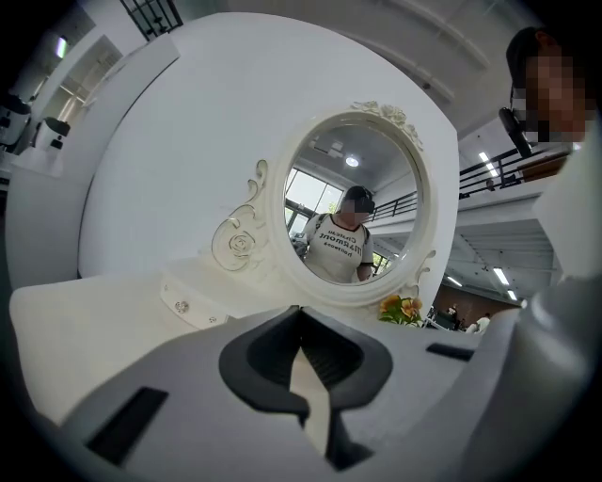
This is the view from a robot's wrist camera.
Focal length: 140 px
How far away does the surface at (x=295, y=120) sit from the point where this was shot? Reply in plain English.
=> The depth is 0.337 m.
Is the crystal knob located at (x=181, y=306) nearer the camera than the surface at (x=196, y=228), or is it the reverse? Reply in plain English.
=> The crystal knob located at (x=181, y=306), I think.
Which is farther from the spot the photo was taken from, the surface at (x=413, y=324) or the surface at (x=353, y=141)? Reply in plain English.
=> The surface at (x=353, y=141), by depth.
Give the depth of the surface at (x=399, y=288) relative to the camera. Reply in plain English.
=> Its depth is about 0.350 m.
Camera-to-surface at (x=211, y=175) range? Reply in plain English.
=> The camera is 0.316 m from the surface at (x=211, y=175).
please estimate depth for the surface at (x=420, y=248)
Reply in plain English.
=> The depth is 0.354 m.
